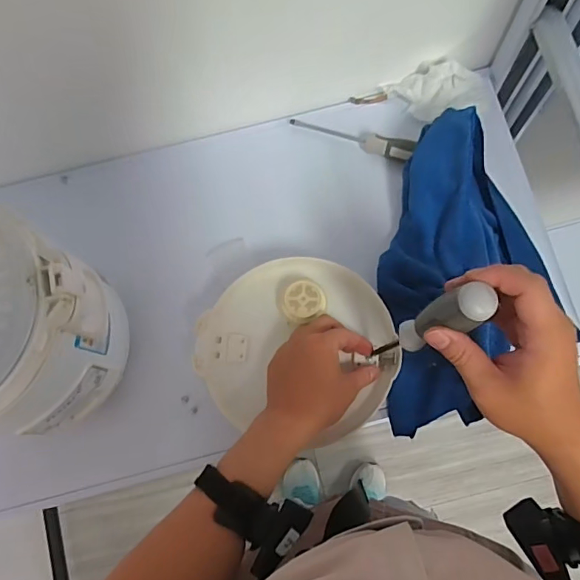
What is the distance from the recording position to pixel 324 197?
0.62 m

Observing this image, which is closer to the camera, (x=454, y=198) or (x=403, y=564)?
(x=403, y=564)

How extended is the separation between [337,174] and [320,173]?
22 millimetres

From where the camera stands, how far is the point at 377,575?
0.871 feet

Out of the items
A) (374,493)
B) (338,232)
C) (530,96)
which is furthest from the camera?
(374,493)

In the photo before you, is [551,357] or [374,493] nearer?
[551,357]

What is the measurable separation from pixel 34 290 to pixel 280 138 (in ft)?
1.20

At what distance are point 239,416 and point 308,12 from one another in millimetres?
477

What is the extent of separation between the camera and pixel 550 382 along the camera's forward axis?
11.79 inches

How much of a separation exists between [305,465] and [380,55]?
3.707ft

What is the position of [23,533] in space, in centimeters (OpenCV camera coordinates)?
(-64.3, 58.7, 109.2)

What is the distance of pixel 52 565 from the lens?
130.9 cm

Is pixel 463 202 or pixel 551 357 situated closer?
pixel 551 357

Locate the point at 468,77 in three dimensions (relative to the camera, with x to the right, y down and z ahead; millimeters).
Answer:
(229, -266, 635)

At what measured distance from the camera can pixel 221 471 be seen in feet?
1.29

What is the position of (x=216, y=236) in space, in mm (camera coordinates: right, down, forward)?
(-90, -62, 601)

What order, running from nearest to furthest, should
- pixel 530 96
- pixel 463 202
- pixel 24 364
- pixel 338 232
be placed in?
pixel 24 364, pixel 463 202, pixel 338 232, pixel 530 96

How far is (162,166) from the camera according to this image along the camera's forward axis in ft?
2.06

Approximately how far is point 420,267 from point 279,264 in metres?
0.16

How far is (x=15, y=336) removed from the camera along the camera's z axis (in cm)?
37.6

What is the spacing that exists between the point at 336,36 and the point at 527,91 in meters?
0.29

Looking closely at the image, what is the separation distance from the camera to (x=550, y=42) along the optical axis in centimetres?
56.3

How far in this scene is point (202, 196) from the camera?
2.020 ft
